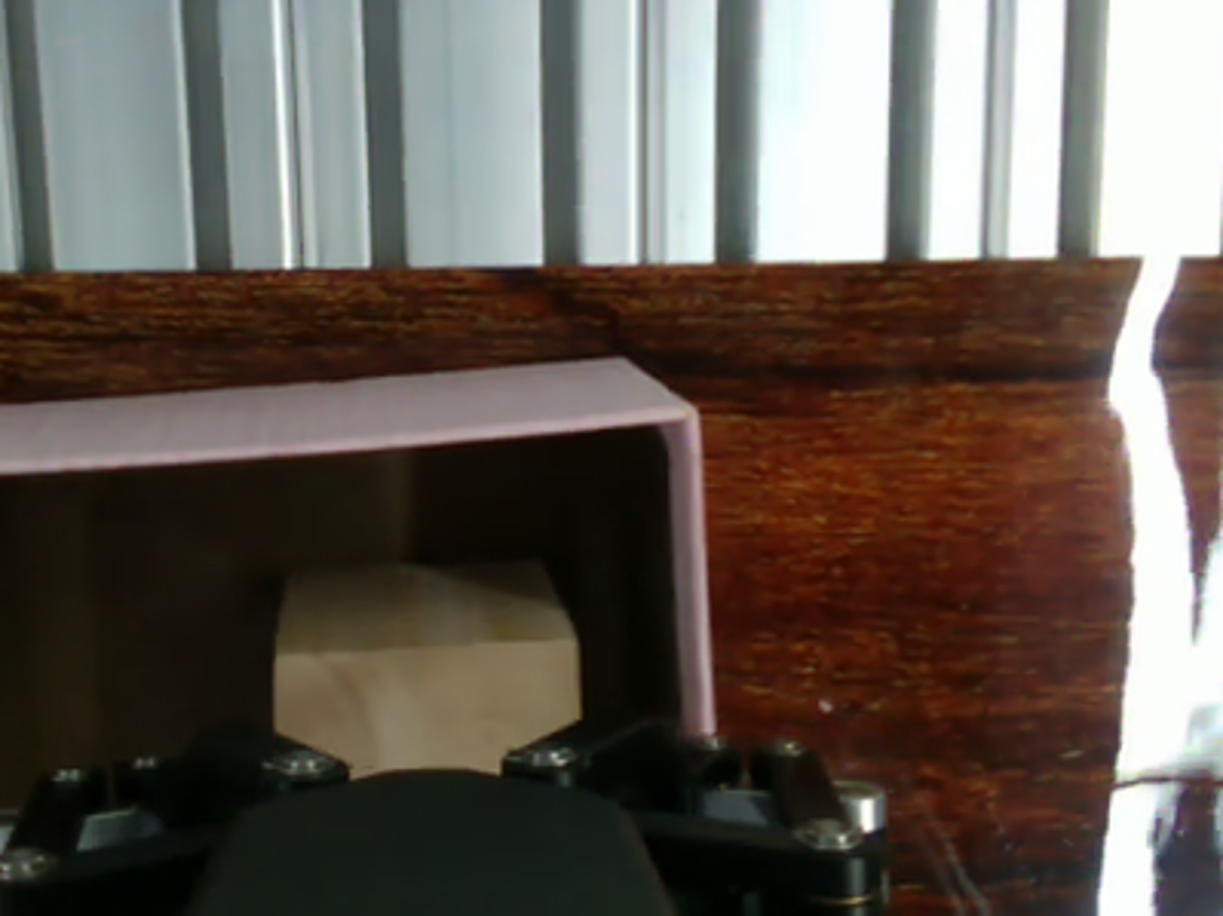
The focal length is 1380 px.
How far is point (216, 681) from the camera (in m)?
0.33
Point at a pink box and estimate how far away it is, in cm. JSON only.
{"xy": [105, 522], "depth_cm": 32.0}
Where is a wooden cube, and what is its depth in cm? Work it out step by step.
Position in the image: (427, 654)
Edge pixels: (273, 671), (577, 664)
Apparent size = √((577 − 273)² + (671 − 664)²) = 304 px
Real size ≈ 5.8 cm
Depth = focal length × real size / apparent size = 1380 × 5.8 / 304 = 26.3 cm
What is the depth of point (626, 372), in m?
0.30
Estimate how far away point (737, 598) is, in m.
0.33
